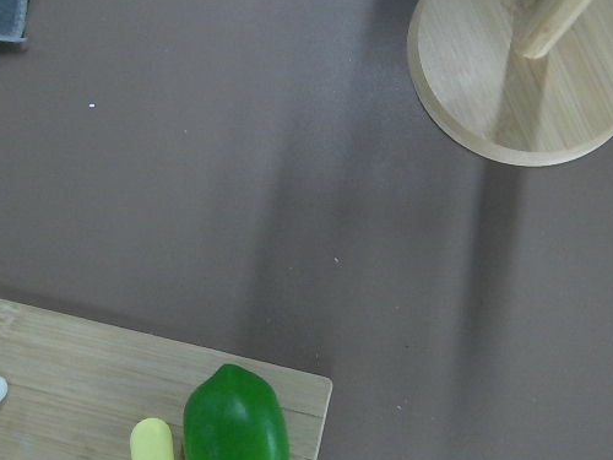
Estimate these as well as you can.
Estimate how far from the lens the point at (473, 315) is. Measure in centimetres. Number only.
33.4

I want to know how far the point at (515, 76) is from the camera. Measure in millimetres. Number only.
350

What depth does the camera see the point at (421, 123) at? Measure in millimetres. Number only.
357

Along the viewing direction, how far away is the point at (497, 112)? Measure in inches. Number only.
13.6

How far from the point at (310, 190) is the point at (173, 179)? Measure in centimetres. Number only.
8.5

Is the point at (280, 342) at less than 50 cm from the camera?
Yes.

